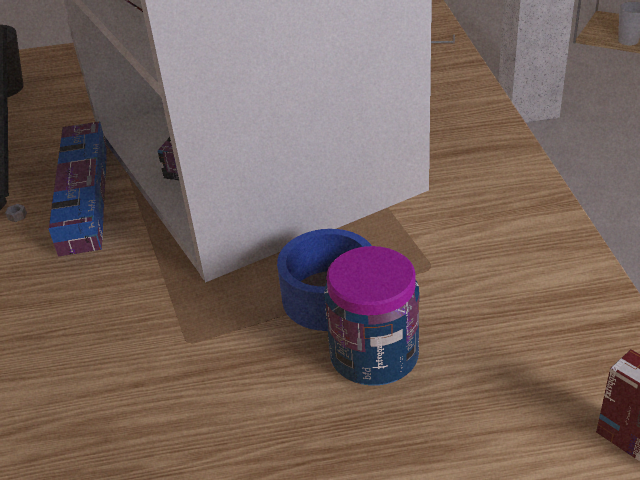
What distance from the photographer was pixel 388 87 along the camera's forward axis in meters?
0.817

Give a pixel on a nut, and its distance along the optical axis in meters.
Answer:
[16, 213], 0.932 meters

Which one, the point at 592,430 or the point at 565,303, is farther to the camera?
the point at 565,303

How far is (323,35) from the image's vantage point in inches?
29.37

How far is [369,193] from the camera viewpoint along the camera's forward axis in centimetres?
88.1

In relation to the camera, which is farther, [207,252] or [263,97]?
[207,252]

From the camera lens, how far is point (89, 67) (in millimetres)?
1006

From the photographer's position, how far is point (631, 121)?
2295 millimetres

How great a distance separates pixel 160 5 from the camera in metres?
0.653

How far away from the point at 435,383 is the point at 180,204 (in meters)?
0.367

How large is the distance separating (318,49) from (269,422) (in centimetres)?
33.5

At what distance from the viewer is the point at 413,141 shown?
874 mm

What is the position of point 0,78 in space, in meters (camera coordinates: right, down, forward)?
(-0.364, -0.184, 0.937)

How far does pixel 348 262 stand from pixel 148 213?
1.083 ft

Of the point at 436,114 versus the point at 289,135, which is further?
the point at 436,114

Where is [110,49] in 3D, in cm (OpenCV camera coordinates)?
(-25.6, -23.3, 100.8)

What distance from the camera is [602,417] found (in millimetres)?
640

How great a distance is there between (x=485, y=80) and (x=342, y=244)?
430mm
